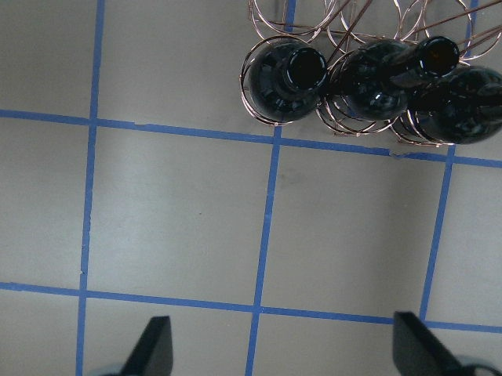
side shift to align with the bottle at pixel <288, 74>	Right 1.0 cm
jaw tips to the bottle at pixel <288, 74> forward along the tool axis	8.5 cm
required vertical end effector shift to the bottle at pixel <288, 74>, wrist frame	Up 12.1 cm
